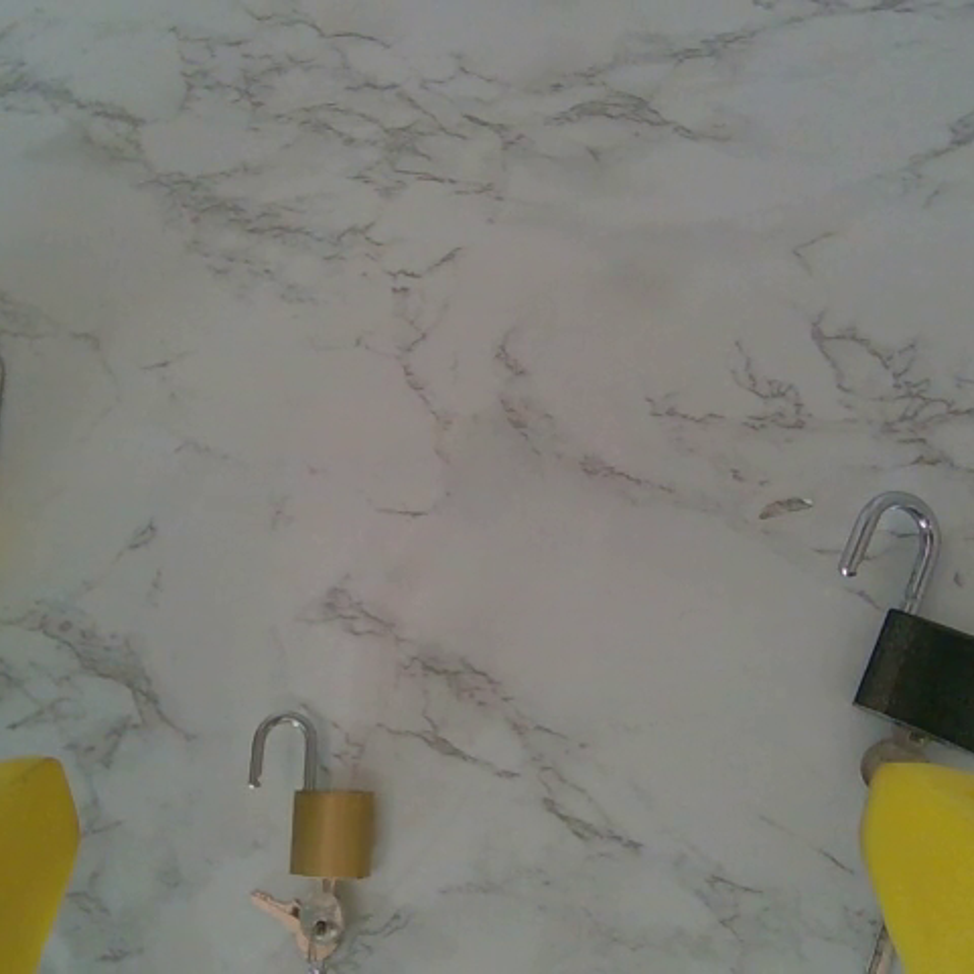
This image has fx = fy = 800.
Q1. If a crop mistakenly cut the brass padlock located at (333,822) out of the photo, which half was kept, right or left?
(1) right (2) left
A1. 1

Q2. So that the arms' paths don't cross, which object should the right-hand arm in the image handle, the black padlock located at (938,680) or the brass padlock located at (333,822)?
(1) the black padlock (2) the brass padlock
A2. 1

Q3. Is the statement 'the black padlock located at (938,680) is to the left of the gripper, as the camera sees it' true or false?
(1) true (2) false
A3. 2

